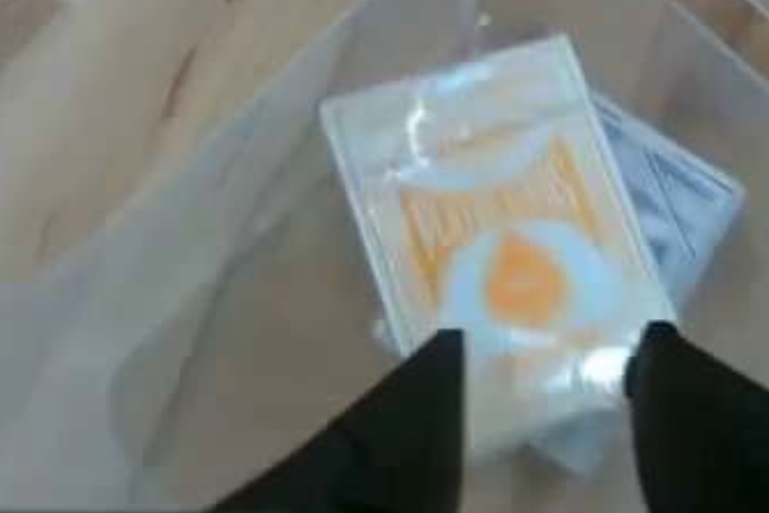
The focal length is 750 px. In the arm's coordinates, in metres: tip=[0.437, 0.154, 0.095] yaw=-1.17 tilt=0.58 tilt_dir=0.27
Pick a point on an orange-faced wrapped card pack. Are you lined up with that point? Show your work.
Orange-faced wrapped card pack: pixel (498, 242)
Going straight down, the gripper lands at: (503, 369)
Offset right in the picture ≈ -0.001 m
Offset up in the picture ≈ 0.029 m
Picture right, in the arm's axes = (cos(yaw), sin(yaw)) = (cos(-1.17), sin(-1.17)) = (0.390, -0.921)
Picture up, in the arm's axes = (-sin(yaw), cos(yaw)) = (0.921, 0.390)
Move = offset right × picture right + offset up × picture up = -0.001 × (0.390, -0.921) + 0.029 × (0.921, 0.390) = (0.026, 0.012) m
Target = tip + move = (0.437, 0.154) + (0.026, 0.012) = (0.463, 0.166) m
Length of the move = √(0.026² + 0.012²) = 0.029 m
Lined up (within 0.02 m)? 0.029 ≥ 0.02, so no
